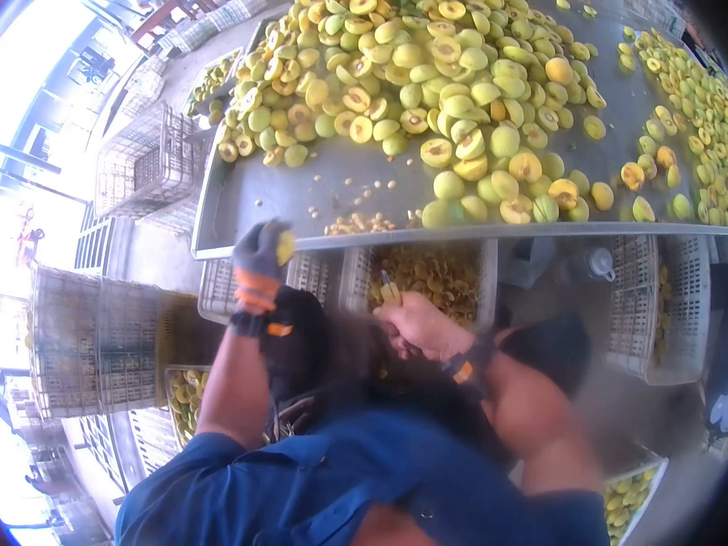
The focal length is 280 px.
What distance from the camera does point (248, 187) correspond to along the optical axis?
64.3 cm

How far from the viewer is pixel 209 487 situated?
0.15m

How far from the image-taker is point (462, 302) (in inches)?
30.57

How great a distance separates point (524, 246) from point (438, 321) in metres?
0.54

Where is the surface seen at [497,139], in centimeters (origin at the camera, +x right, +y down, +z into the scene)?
(24.3, -23.7, 42.2)

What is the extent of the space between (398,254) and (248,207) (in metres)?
0.46

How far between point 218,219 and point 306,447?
0.62m

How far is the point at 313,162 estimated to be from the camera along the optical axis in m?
0.60

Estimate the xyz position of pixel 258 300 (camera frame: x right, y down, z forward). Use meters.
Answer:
(-0.148, 0.039, 0.376)

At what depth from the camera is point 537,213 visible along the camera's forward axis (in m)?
0.42

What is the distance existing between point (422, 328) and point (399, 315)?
0.04m

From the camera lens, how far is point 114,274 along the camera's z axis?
4.661ft

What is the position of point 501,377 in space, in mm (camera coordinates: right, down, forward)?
(177, 133, 312)

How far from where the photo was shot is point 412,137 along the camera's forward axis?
1.839ft

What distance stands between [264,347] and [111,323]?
0.74m

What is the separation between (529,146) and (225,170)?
752 millimetres

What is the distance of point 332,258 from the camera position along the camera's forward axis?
39.36 inches

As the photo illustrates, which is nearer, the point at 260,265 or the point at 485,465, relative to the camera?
the point at 485,465

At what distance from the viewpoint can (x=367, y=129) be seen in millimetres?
547

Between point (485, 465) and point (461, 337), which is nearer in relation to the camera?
point (485, 465)
